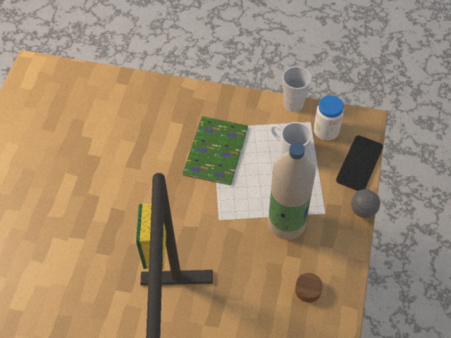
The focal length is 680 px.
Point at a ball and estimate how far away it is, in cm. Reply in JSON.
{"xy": [365, 203], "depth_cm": 154.2}
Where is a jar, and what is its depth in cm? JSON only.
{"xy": [328, 117], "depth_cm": 163.2}
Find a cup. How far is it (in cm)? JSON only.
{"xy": [293, 94], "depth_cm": 168.7}
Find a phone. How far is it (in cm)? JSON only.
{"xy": [359, 163], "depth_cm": 166.3}
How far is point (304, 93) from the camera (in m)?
1.69
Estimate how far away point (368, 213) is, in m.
1.55
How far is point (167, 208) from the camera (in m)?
1.23
